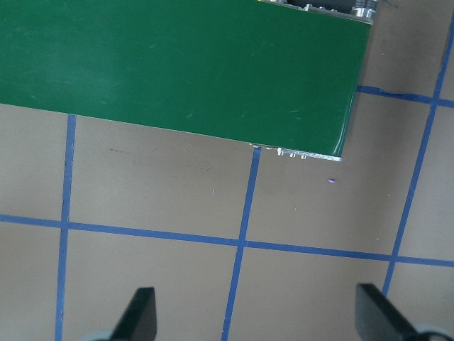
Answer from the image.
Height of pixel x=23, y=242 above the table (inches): 0.0
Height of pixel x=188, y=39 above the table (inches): 2.7
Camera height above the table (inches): 17.3
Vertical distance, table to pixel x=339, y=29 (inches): 2.8
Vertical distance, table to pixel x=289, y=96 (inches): 2.8
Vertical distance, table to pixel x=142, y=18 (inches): 2.6
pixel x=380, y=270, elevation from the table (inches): 0.0
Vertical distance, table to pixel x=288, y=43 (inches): 2.7
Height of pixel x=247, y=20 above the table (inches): 2.7
